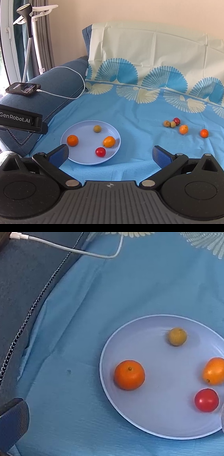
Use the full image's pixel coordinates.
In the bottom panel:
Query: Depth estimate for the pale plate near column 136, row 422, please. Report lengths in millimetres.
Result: 336
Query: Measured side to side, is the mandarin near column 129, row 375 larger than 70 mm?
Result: No.
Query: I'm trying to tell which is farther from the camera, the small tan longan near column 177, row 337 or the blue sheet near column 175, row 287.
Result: blue sheet
